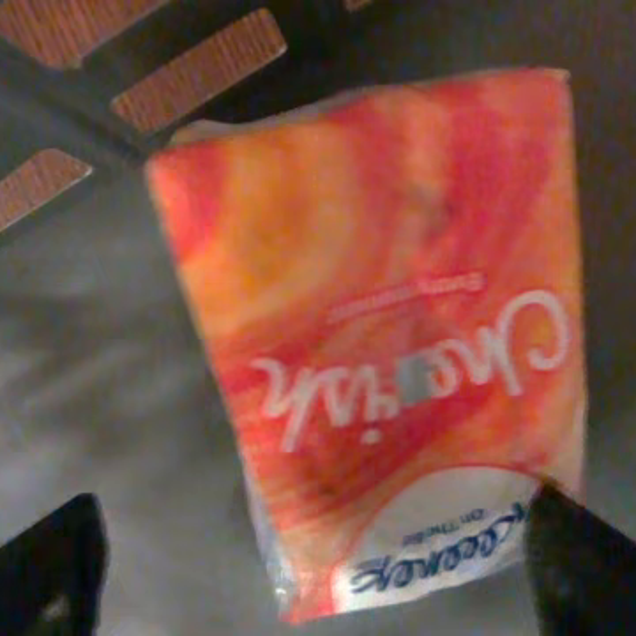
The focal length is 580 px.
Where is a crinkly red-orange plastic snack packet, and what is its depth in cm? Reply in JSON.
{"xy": [371, 218], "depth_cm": 6.4}
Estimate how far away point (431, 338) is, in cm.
6.8
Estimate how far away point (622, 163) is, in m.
0.096
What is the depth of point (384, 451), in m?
0.071
